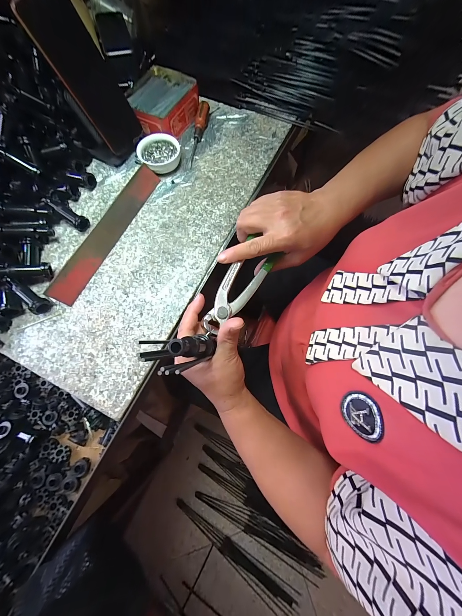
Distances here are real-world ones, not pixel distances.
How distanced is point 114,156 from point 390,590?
1.994 feet

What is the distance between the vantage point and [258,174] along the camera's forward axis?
0.403 meters

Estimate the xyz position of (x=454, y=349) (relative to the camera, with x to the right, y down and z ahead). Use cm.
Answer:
(13.5, 2.5, 13.3)

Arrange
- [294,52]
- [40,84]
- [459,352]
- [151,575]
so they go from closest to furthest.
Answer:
[459,352] → [40,84] → [294,52] → [151,575]

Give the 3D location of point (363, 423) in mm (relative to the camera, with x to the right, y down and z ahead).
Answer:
(105, 92, 174)

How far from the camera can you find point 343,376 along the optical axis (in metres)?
0.197

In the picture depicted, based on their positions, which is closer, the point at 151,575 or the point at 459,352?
the point at 459,352

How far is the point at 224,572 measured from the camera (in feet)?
2.820

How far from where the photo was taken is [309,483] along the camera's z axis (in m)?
0.226

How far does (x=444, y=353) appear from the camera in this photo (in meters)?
0.136

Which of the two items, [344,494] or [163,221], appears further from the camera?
[163,221]

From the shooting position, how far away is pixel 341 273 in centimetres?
25.3

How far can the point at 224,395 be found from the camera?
239mm

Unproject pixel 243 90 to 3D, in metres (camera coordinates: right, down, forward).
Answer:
(0.026, -0.452, 0.456)

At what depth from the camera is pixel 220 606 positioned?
836 mm

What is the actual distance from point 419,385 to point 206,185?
1.326ft

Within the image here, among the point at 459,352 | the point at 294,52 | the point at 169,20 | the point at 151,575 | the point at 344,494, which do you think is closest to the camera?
the point at 459,352

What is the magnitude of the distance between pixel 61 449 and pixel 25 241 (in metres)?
0.298

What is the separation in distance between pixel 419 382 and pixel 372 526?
10.5 centimetres

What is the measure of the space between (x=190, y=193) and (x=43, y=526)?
49.7 cm

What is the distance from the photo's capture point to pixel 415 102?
41.7cm

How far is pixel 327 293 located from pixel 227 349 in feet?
0.446

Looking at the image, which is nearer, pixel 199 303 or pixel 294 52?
pixel 199 303
